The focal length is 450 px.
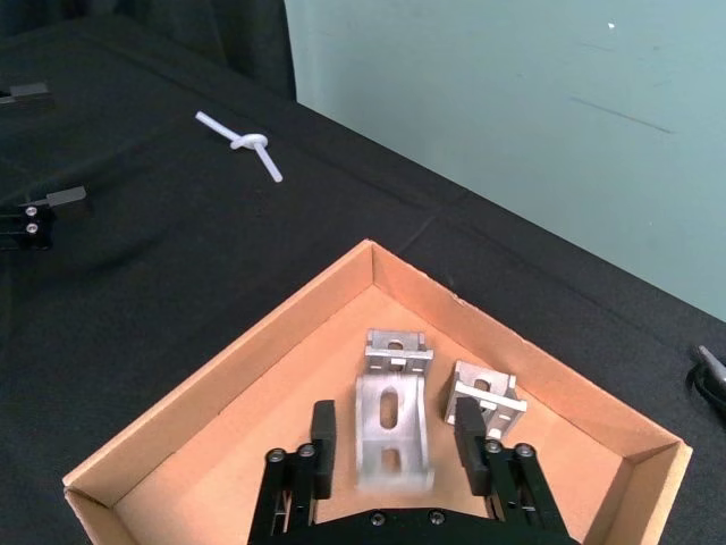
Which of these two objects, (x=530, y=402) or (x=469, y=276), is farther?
(x=469, y=276)

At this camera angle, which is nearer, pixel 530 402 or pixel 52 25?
pixel 530 402

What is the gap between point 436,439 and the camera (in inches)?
9.59

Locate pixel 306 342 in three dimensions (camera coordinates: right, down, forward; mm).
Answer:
(-35, 43, 282)

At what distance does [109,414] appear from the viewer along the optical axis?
0.253 metres

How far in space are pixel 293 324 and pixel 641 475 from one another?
0.648 ft

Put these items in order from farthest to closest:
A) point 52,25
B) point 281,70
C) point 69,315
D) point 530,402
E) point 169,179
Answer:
point 281,70, point 52,25, point 169,179, point 69,315, point 530,402

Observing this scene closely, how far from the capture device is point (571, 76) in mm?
550

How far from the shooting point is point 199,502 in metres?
0.222

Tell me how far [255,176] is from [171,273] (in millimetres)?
118

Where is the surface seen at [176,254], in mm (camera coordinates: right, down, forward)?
(-138, -14, 332)

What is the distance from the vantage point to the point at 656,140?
529 millimetres

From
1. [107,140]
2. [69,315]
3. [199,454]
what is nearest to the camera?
[199,454]

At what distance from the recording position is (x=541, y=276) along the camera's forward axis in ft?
1.049

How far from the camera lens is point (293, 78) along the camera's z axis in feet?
2.588

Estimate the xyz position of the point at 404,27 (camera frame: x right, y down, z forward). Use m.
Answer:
(0.064, -0.368, 0.665)

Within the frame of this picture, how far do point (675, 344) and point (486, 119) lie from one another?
1.543 feet

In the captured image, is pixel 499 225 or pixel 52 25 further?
pixel 52 25

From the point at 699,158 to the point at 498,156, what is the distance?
257mm

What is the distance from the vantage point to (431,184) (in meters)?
0.384

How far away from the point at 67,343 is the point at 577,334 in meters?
0.329

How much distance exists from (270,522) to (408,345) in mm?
172

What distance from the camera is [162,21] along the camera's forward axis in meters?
0.682
